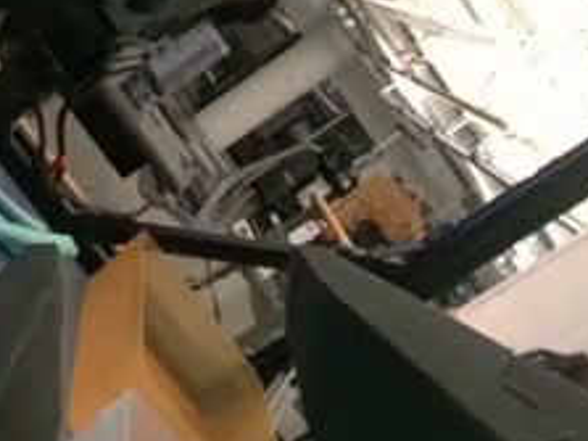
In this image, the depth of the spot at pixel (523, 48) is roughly 472.0 centimeters.
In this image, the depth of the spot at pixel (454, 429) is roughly 7.2 centimeters.
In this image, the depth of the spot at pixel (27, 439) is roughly 7.8 centimeters.
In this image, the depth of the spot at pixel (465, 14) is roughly 472.8 centimeters.
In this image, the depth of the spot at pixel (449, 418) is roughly 7.3 centimeters.
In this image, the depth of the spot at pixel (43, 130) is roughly 77.9 centimeters.
